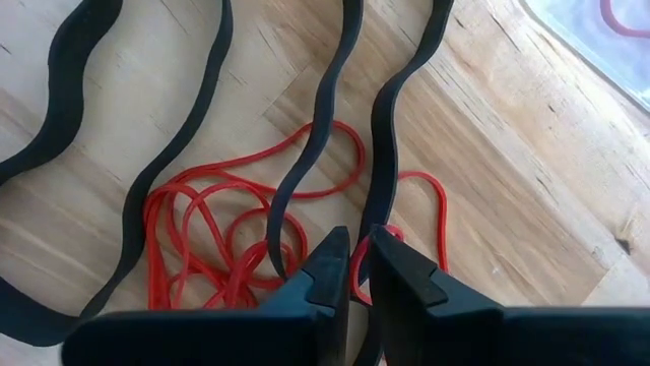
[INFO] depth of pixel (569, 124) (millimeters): 148
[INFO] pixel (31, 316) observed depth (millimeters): 109
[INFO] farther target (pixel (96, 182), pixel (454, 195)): pixel (454, 195)
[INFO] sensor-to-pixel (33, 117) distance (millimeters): 110
